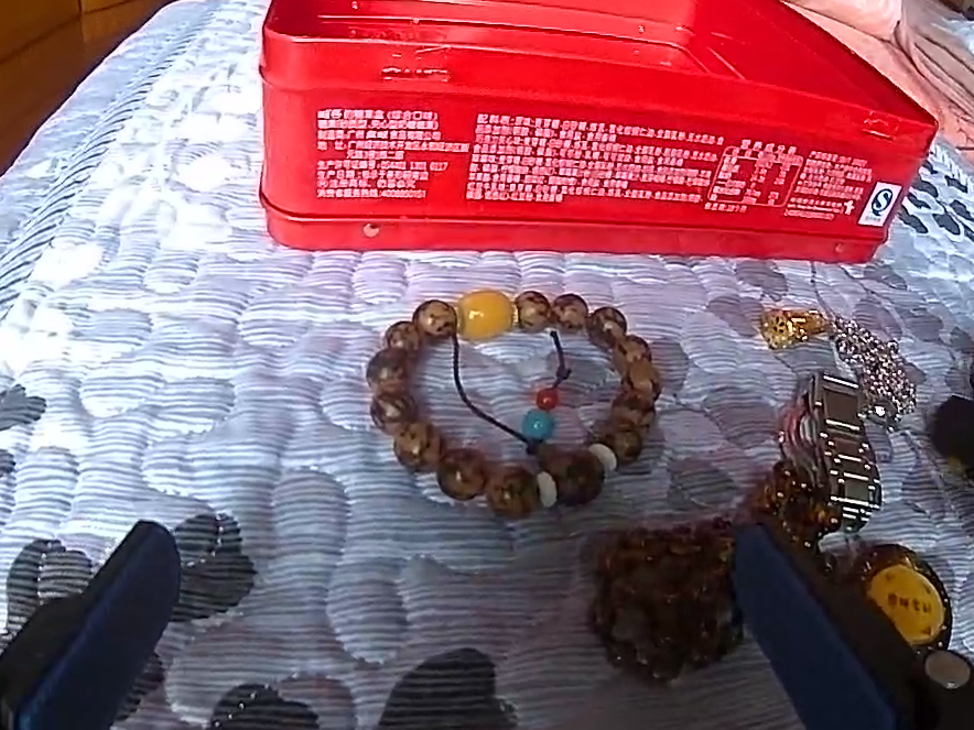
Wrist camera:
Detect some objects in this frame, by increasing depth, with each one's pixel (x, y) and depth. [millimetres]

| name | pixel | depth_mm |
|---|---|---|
| brown bead bracelet | [663, 607] | 128 |
| round yellow black pendant | [902, 586] | 133 |
| brown bead bracelet | [563, 476] | 149 |
| silver wristwatch | [847, 471] | 152 |

